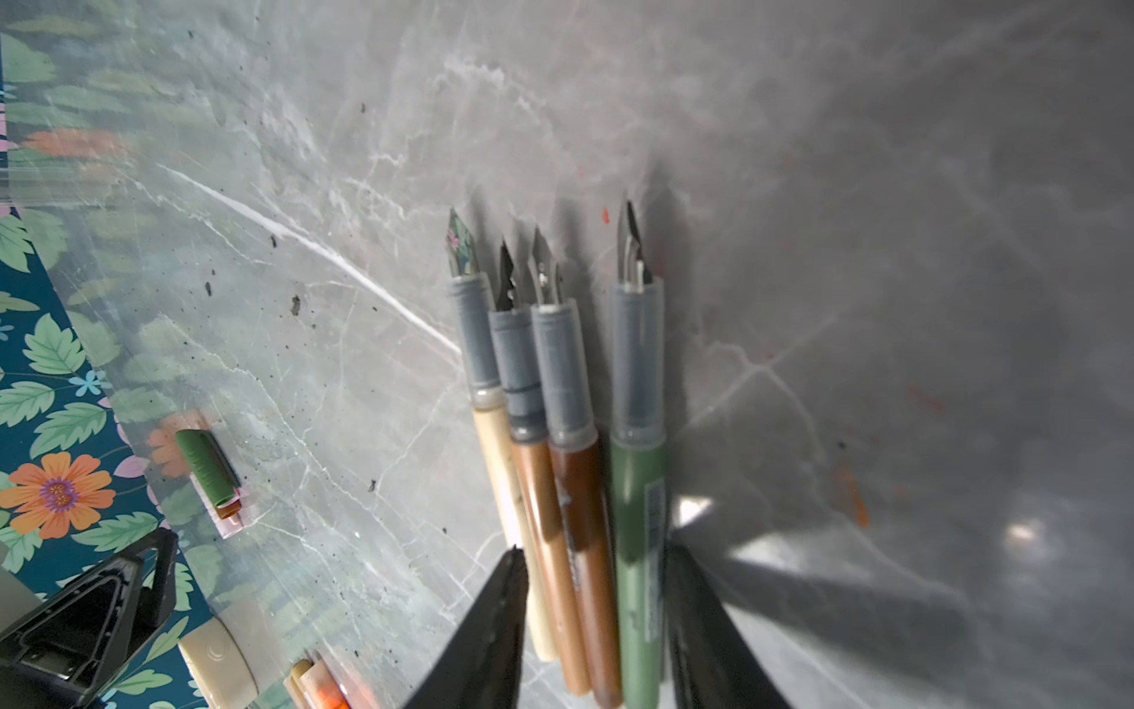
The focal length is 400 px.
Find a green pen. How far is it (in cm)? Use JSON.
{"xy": [639, 293], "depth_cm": 7.2}
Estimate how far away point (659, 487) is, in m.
0.083
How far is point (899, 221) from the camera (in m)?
0.058
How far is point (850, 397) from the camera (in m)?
0.068
